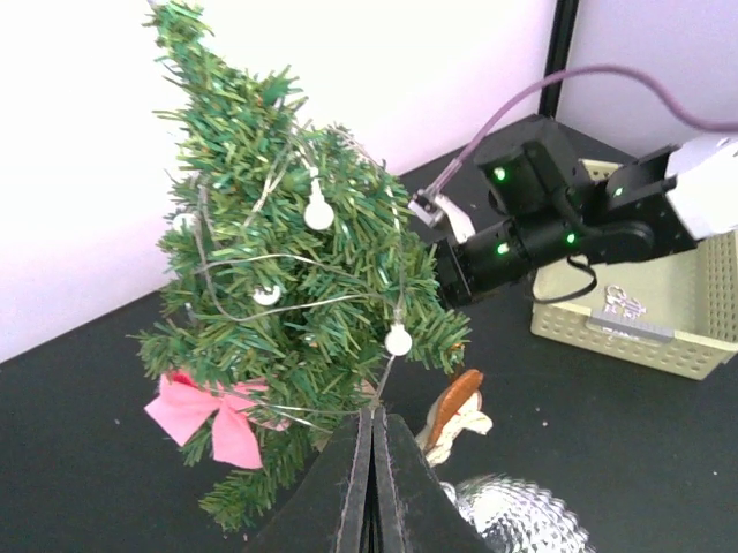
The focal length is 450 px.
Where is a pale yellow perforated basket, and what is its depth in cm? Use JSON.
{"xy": [675, 290], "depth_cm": 58.8}
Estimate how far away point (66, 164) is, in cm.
55.0
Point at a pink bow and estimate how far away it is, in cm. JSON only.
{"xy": [182, 406], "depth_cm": 33.9}
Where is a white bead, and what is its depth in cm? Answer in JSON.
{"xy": [268, 296], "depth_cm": 23.8}
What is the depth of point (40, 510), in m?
0.484
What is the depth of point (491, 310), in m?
0.603
